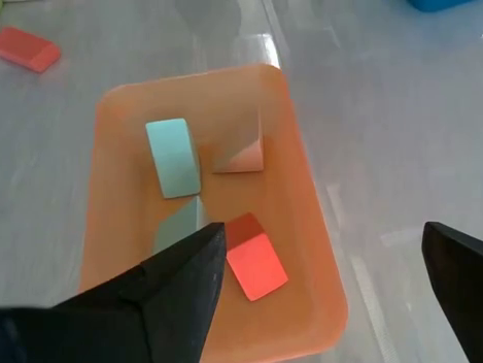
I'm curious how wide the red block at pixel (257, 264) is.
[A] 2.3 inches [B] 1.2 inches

[B]

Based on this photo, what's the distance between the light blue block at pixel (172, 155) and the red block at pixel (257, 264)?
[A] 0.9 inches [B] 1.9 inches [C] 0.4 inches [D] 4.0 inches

[D]

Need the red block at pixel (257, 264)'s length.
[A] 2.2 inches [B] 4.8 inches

[A]

